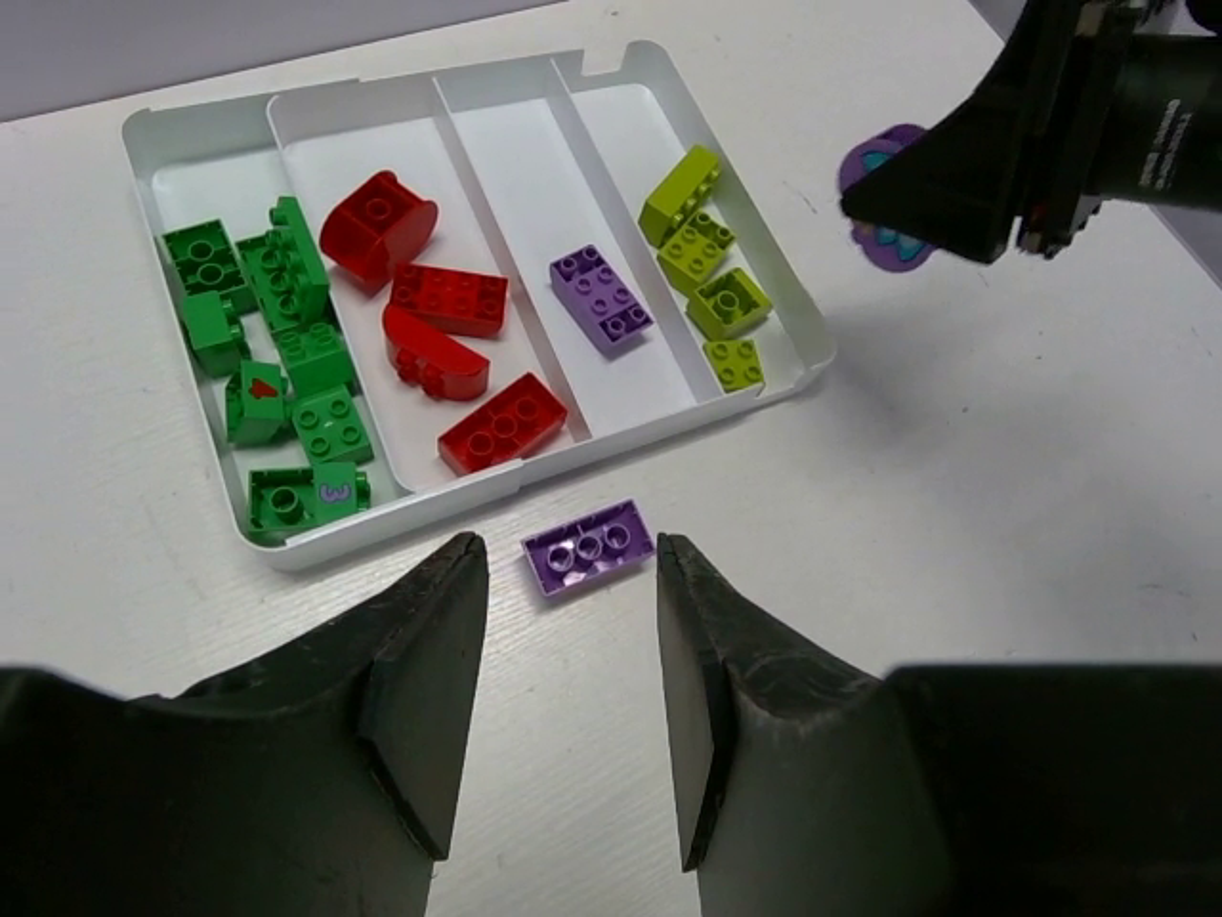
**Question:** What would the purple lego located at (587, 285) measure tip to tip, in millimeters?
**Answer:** approx. 65 millimeters

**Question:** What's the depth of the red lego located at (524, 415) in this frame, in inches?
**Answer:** approx. 16.2 inches

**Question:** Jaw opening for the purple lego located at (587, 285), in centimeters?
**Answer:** approx. 3.5 centimeters

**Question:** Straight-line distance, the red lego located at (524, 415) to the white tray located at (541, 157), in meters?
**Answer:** approx. 0.194 meters

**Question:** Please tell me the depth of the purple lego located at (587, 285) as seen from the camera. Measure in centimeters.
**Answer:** approx. 44.0 centimeters

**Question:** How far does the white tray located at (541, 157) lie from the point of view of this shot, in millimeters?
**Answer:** approx. 493 millimeters

